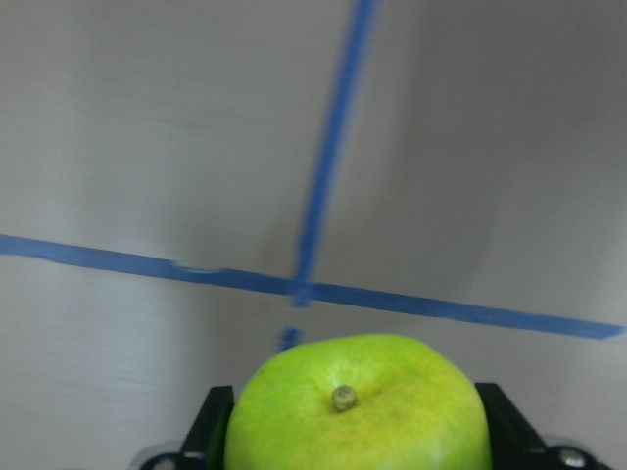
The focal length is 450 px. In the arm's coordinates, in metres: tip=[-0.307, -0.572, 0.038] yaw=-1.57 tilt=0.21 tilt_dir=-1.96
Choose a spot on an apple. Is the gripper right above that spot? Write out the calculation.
Apple: pixel (358, 415)
Going straight down, the gripper lands at: (321, 340)
Gap right in the image: about -0.008 m (measured in the arm's xy plane; from this camera angle, the point appears right of the landing spot)
Gap up in the image: about 0.015 m (measured in the arm's xy plane; from this camera angle, the point appears below the landing spot)
Image right, in the arm's axes = (cos(yaw), sin(yaw)) = (cos(-1.57), sin(-1.57)) = (0.001, -1.000)
Image up, in the arm's axes = (-sin(yaw), cos(yaw)) = (1.000, 0.001)
Move = gap right * image right + gap up * image up = -0.008 * (0.001, -1.000) + 0.015 * (1.000, 0.001) = (0.015, 0.008) m
Target = tip + move = (-0.307, -0.572) + (0.015, 0.008) = (-0.292, -0.564) m
Length of the move = sqrt(0.015^2 + 0.008^2) = 0.017 m
Lined up (within 0.02 m)? 0.017 < 0.02, so yes
